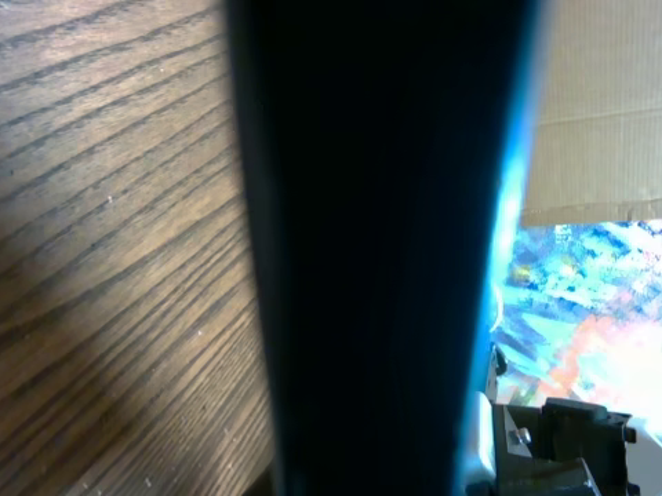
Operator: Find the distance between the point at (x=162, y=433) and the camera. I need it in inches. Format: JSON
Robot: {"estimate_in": 3}
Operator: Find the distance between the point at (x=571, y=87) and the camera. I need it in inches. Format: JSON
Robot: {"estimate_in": 30}
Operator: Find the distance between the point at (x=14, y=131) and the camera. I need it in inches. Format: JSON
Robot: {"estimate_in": 5}
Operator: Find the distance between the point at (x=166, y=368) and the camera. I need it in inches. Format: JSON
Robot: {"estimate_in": 6}
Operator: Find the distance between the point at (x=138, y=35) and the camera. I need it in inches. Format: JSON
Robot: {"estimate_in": 6}
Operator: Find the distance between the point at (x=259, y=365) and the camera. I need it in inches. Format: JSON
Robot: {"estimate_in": 8}
